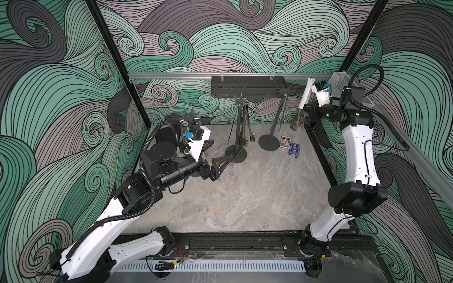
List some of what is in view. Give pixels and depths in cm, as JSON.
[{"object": "black tipped locking tongs", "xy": [245, 108], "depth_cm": 75.3}, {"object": "blue playing card box", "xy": [294, 149], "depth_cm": 107.7}]
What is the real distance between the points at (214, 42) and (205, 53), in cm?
7.6
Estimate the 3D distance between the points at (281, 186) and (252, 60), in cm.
70.3
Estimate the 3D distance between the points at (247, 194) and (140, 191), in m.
0.636
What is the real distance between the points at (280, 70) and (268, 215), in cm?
78.1
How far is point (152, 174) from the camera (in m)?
0.379
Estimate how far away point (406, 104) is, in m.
0.638
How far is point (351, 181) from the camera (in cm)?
46.4
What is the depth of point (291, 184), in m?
0.948
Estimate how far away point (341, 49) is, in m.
0.878
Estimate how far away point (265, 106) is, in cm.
117.0
